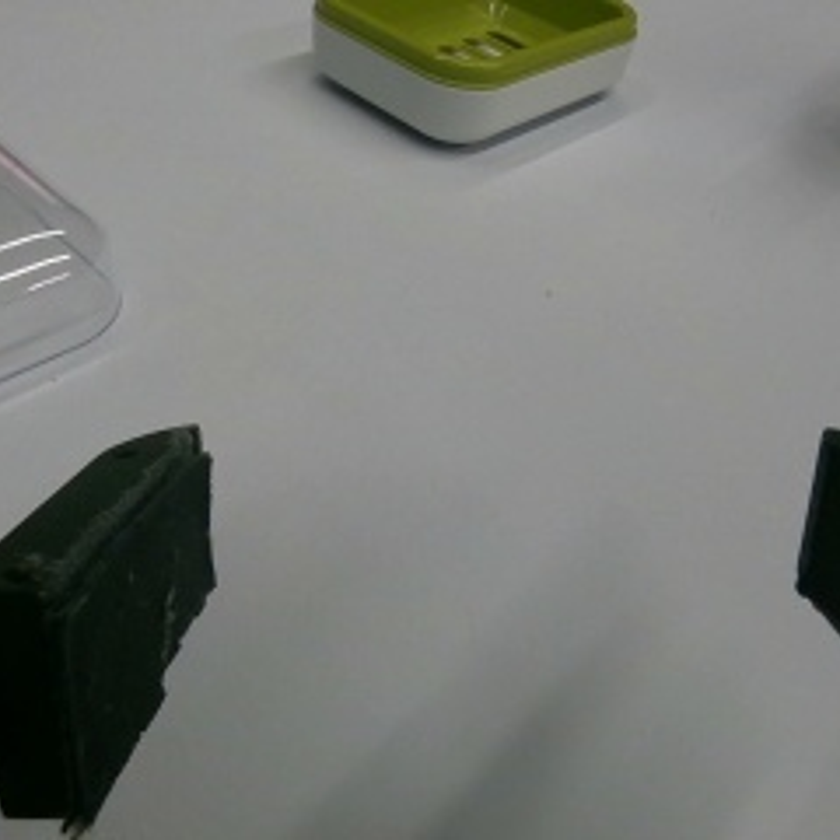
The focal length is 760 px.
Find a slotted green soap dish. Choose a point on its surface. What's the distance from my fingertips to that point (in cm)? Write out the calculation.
Where the fingertips would meet: pixel (506, 470), depth: about 11.4 cm
Slotted green soap dish: pixel (470, 64), depth: about 27.8 cm
Forward = object depth - fingertip depth = 27.8 - 11.4 = 16.4 cm
Right of the fingertips: about 0.1 cm
Down from the fingertips: about -13.8 cm
Straight-line distance = sqrt(forward^2 + right^2 + down^2) = sqrt(16.4^2 + 0.1^2 + (-13.8)^2) = 21.4 cm
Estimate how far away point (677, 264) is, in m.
0.28
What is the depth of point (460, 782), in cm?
14.7
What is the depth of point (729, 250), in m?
0.29
